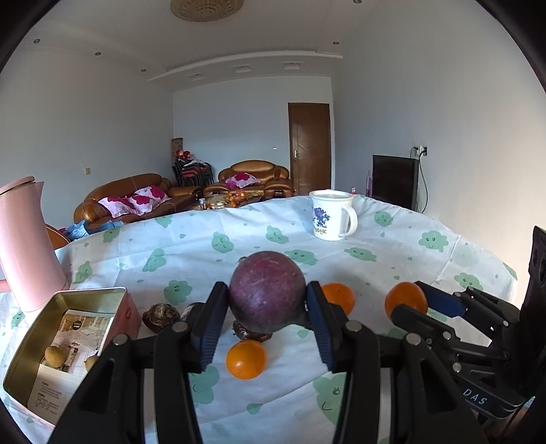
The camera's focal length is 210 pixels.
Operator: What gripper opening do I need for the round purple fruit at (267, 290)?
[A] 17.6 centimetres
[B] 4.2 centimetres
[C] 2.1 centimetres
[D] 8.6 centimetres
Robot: [B] 4.2 centimetres
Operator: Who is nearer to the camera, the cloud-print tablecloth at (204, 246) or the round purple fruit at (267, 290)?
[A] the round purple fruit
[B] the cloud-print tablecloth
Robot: [A] the round purple fruit
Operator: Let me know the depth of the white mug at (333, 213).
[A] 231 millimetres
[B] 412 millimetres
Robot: [B] 412 millimetres
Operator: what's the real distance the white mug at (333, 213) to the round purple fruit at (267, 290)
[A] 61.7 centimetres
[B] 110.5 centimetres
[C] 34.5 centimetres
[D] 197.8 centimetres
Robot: [C] 34.5 centimetres
